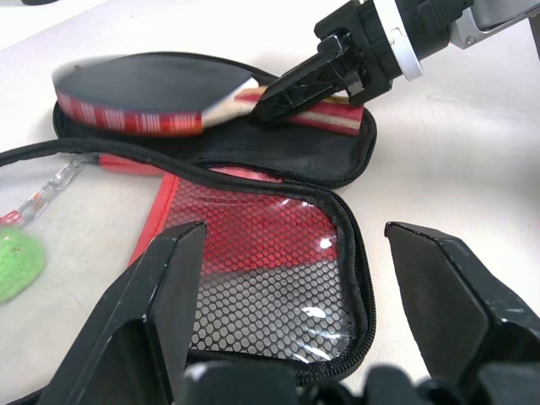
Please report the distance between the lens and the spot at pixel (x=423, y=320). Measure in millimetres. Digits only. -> 81
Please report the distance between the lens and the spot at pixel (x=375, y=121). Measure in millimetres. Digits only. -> 281
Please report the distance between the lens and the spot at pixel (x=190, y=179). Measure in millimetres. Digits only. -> 215
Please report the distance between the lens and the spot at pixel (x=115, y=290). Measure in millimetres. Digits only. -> 65
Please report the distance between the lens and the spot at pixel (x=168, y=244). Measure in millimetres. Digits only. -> 76
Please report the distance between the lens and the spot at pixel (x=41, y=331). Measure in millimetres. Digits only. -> 155
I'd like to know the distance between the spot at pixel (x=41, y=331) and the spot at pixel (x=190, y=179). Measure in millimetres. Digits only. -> 112
